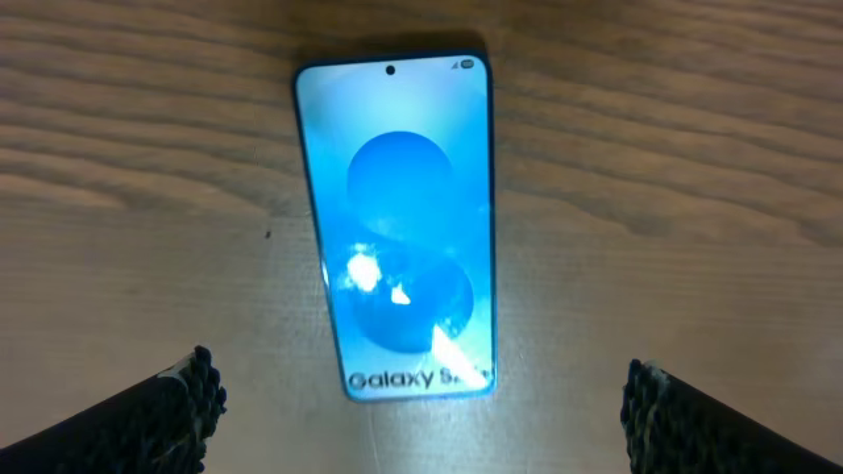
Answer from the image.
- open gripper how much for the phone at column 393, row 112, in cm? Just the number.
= 7.4
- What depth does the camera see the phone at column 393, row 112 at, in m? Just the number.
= 0.161
